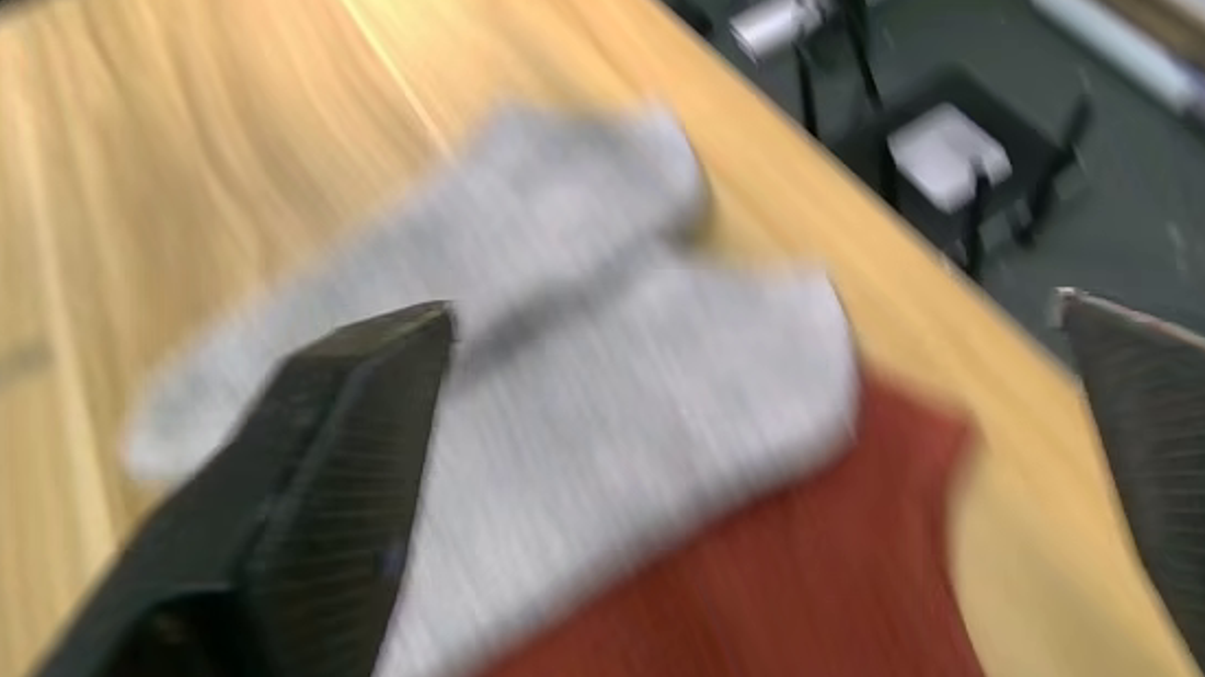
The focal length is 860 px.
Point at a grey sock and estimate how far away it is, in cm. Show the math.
Pixel: (551, 196)
Opposite edges: (127, 439), (674, 125)
Size in pixels = √((674 − 127)² + (439 − 125)²) = 631 px
Actual size ≈ 19.1 cm
Distance = focal length × actual size ÷ size in pixels = 860 × 19.1 ÷ 631 = 26.0 cm
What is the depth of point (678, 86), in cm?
31.7
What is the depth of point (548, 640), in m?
0.201
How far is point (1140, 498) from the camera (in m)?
0.087
